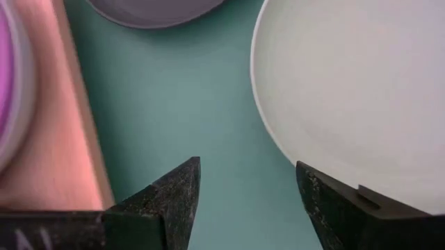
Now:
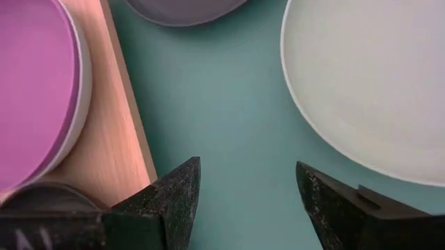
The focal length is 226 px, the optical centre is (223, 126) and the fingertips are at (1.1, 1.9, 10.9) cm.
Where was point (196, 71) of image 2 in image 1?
[162, 76]
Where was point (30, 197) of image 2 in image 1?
out of view
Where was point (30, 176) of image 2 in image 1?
out of view
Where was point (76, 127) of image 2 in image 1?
[14, 137]
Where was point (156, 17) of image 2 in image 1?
[121, 17]
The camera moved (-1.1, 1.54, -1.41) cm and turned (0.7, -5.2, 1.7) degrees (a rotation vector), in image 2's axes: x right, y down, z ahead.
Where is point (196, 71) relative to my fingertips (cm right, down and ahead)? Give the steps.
In image 1: (162, 76)
Lens distortion: small
With the camera's turn undone = (162, 76) rotated by (-0.7, 5.2, -1.7) degrees = (182, 81)
Disparity in x = 182 − 196 = -14 px
Pixels from centre = 182 − 223 = -41 px
Depth = (focal length × move right − pixels from centre × move ahead) ÷ disparity = (226 × (-1.1) − (-41) × (-1.41)) ÷ (-14) = (-248.6 − 57.81) ÷ (-14) = -306.41 ÷ (-14) = 21.9 cm
Right of the camera = (x − centre x) × depth ÷ focal length = (196 − 223) × 21.9 ÷ 226 = -2.6 cm
Down from the camera = (y − centre y) × depth ÷ focal length = (71 − 126) × 21.9 ÷ 226 = -5.3 cm
From the fingertips = (right, down, depth) − fingertips = (-2.6, -5.3, 21.9) − (1.1, 1.9, 10.9) = (-3.7, -7.2, 11.0) cm
Is that point where the fingertips would close? no
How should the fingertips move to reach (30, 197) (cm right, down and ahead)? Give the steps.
In image 1: out of view, so can't triangulate
Depth ≈ 21.0 cm
Right of the camera ≈ -18.2 cm
Down from the camera ≈ 6.7 cm
From the fingertips = (right, down, depth) − fingertips = (-18.2, 6.7, 21.0) − (1.1, 1.9, 10.9) = (-19.3, 4.8, 10.1) cm
Is that point where the fingertips would close? no
